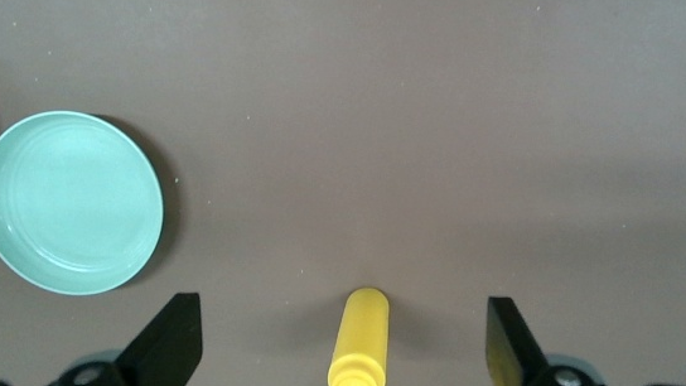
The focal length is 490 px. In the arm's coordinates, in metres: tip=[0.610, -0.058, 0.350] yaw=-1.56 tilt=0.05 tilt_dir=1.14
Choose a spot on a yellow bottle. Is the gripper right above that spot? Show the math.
Yellow bottle: pixel (356, 379)
Where the gripper would land: (382, 155)
Offset right in the picture: about -0.018 m
Offset up in the picture: about -0.158 m
Picture right, in the arm's axes = (cos(yaw), sin(yaw)) = (cos(-1.56), sin(-1.56)) = (0.011, -1.000)
Picture up, in the arm's axes = (-sin(yaw), cos(yaw)) = (1.000, 0.011)
Move = offset right * picture right + offset up * picture up = -0.018 * (0.011, -1.000) + (-0.158) * (1.000, 0.011) = (-0.158, 0.016) m
Goal = tip + move = (0.610, -0.058) + (-0.158, 0.016) = (0.452, -0.042) m
Length of the move = sqrt((-0.158)^2 + 0.016^2) = 0.159 m
Lined up (within 0.02 m)? 0.159 >= 0.02, so no
